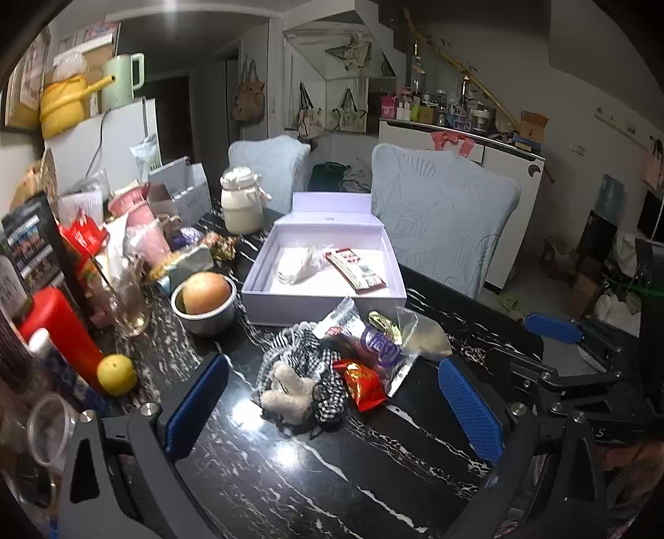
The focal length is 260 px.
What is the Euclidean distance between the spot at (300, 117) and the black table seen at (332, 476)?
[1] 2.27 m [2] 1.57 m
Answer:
1
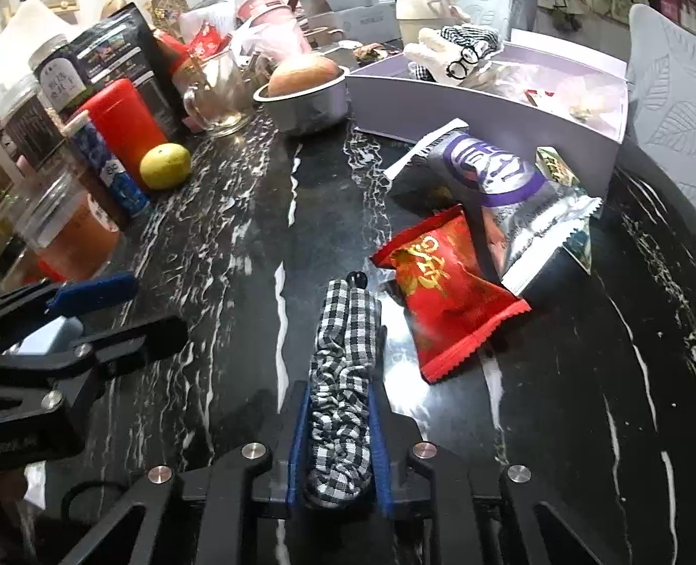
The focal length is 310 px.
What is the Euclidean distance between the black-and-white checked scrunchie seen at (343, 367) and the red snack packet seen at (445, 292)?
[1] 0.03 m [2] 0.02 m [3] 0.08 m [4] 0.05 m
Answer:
4
